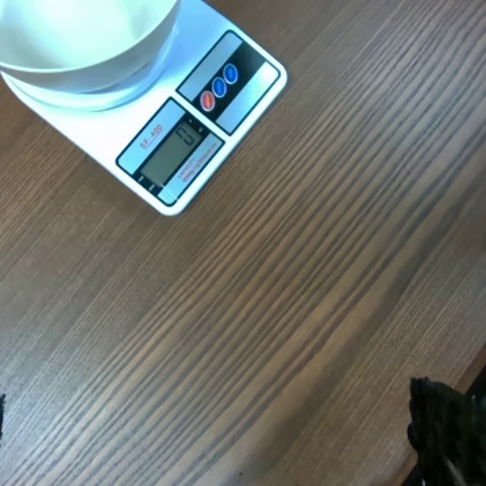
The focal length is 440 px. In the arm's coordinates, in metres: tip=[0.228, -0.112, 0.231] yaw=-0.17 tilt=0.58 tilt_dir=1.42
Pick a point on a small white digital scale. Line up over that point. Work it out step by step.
Small white digital scale: pixel (161, 127)
Spot straight below the gripper: (215, 326)
Offset right in the picture: about -0.043 m
Offset up in the picture: about 0.150 m
Picture right, in the arm's axes = (cos(yaw), sin(yaw)) = (cos(-0.17), sin(-0.17)) = (0.986, -0.169)
Picture up, in the arm's axes = (-sin(yaw), cos(yaw)) = (0.169, 0.986)
Move = offset right * picture right + offset up * picture up = -0.043 * (0.986, -0.169) + 0.150 * (0.169, 0.986) = (-0.017, 0.155) m
New position = tip + move = (0.228, -0.112) + (-0.017, 0.155) = (0.211, 0.043) m
Length of the move = sqrt((-0.017)^2 + 0.155^2) = 0.156 m
Lined up to begin with (within 0.02 m)? 0.156 >= 0.02, so no
